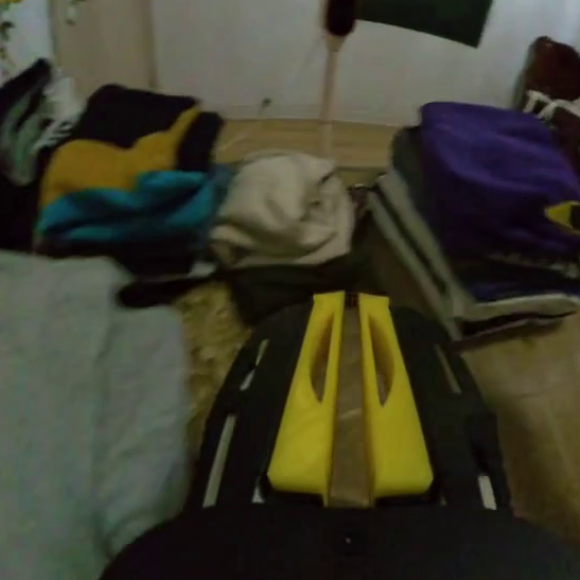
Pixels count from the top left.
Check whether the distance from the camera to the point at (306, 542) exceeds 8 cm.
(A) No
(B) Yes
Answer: A
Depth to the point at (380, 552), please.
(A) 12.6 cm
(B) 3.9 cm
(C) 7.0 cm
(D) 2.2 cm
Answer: B
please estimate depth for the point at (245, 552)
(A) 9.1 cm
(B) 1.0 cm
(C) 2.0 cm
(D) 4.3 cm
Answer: D
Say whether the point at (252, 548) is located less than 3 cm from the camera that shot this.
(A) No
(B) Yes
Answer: A
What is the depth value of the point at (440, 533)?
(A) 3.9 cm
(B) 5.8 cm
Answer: A
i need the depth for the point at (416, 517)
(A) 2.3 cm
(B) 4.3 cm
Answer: B
